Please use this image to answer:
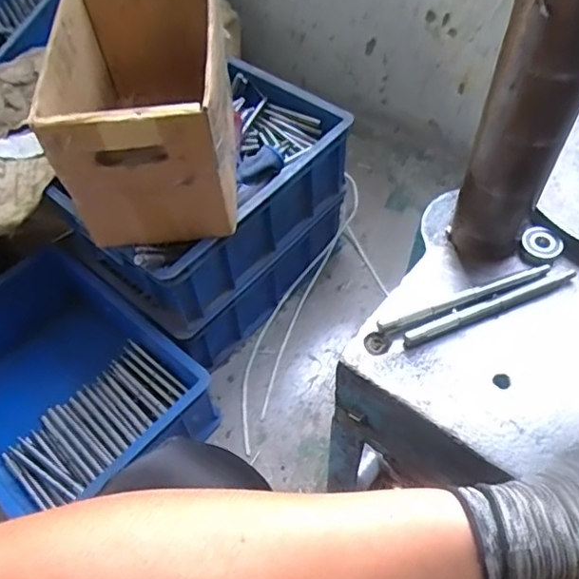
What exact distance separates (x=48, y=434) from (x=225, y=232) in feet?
1.312

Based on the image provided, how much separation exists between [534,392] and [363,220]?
717 mm

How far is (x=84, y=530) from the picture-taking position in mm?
266

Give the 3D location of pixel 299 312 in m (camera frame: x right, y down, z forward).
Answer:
(0.017, 0.041, 1.000)

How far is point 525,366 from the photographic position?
0.447 m

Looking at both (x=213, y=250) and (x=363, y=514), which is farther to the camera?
(x=213, y=250)

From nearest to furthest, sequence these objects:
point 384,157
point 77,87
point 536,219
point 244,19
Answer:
point 536,219 < point 77,87 < point 384,157 < point 244,19

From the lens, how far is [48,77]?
63.6cm

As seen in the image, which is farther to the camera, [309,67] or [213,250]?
[309,67]

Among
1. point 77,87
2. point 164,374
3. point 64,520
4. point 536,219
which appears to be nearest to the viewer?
point 64,520

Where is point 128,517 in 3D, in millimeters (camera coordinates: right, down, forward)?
(-79, 112, 273)

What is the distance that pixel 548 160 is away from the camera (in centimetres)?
42.7

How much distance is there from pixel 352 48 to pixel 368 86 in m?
0.088

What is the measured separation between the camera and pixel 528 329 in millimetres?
467

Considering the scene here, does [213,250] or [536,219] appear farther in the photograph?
[213,250]

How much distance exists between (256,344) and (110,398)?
253 mm

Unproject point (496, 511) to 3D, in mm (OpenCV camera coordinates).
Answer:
(102, 109, 270)

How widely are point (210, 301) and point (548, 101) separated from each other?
1.802 feet

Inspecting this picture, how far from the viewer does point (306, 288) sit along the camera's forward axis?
1018 millimetres

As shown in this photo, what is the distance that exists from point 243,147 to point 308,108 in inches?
4.79

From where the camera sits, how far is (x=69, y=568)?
0.251 metres

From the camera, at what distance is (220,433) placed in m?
0.879

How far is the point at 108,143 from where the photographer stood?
2.006 feet
